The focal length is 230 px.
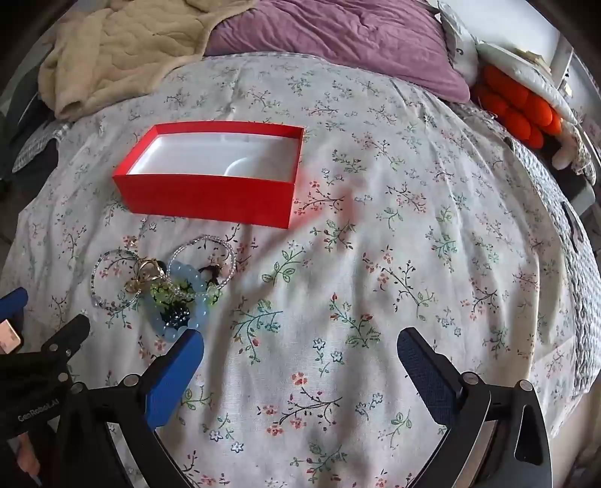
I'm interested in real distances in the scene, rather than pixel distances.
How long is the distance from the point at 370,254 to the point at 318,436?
0.531 ft

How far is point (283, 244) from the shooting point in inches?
8.10

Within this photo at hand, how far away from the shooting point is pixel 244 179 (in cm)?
16.4

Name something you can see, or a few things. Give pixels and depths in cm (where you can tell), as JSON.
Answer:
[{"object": "box", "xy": [203, 203], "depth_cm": 19.0}, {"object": "purple pillow", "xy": [338, 41]}, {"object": "beige blanket", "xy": [113, 49]}]

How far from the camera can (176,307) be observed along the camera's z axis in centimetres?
16.3

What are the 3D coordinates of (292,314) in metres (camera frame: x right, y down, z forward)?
(-0.007, 0.039, 0.180)

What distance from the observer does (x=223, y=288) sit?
0.18m

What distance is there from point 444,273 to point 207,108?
0.42 meters

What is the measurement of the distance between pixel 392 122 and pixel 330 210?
25.1 centimetres

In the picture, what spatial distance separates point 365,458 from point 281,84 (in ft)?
1.67

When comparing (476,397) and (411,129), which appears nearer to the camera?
(476,397)

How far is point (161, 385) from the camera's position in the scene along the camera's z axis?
0.206ft

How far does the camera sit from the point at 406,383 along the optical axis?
155 mm

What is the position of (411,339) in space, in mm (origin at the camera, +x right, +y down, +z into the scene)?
(50, 34, 92)

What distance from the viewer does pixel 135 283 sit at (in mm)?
173

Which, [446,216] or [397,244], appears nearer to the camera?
[397,244]

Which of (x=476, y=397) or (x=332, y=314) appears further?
(x=332, y=314)

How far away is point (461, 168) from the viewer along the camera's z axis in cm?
30.4
